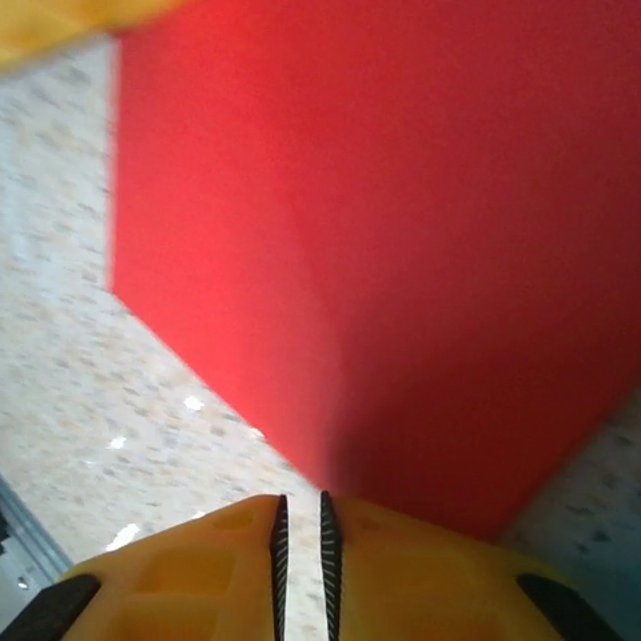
> what move, relative to the hand itself, reaches the red sheet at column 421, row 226
1.4 cm to the right, 5.4 cm up and 0.3 cm back
